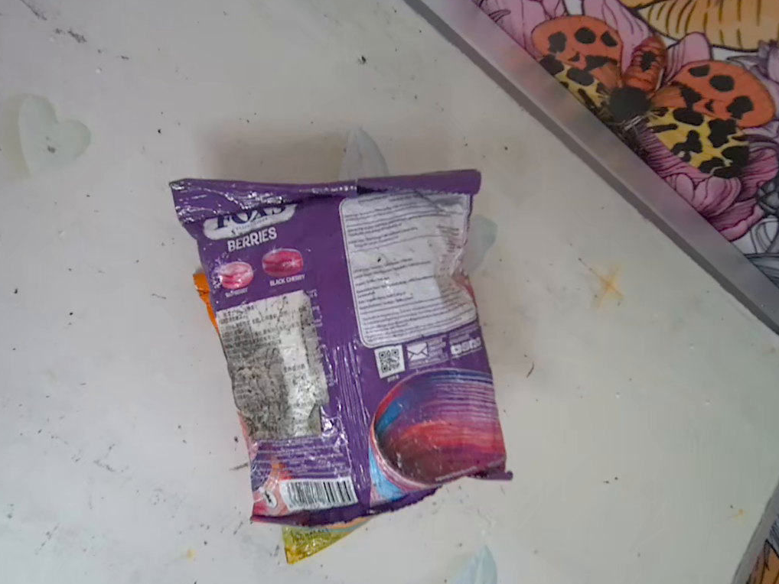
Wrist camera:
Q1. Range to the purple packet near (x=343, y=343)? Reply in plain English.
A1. Judging by eye, the purple packet near (x=343, y=343) is 21.7 centimetres from the camera.

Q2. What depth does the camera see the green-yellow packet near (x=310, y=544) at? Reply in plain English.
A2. Judging by eye, the green-yellow packet near (x=310, y=544) is 27.5 centimetres from the camera.

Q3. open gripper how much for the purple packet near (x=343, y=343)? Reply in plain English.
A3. For the purple packet near (x=343, y=343), the width is 11.4 centimetres.

